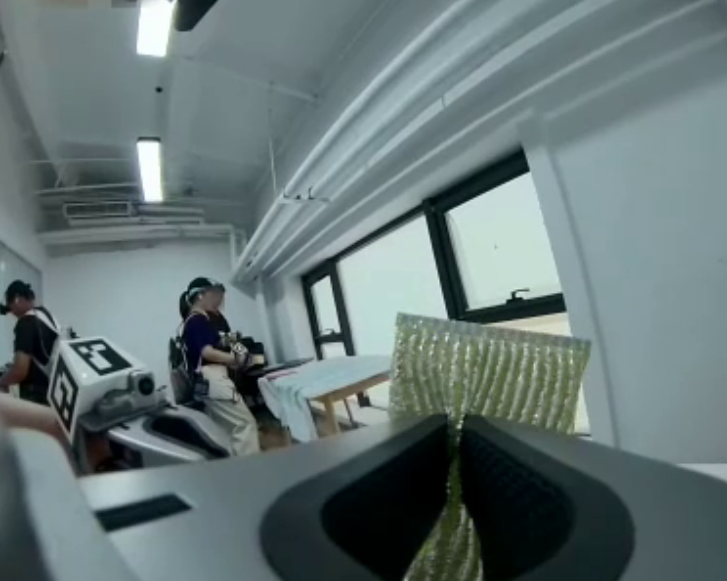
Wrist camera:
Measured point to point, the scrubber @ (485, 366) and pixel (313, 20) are 288.6 cm apart.
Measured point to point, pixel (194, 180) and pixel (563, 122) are 466.2 cm apart.
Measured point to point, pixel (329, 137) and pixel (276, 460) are 178.9 cm apart.
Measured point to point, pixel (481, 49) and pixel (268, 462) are 145.4 cm apart.
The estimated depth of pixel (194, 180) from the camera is 412.4 cm.
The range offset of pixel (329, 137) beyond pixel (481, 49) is 66.2 cm.
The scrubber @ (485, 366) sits 10.9 cm from the camera.
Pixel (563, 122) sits 96.2 cm from the camera.
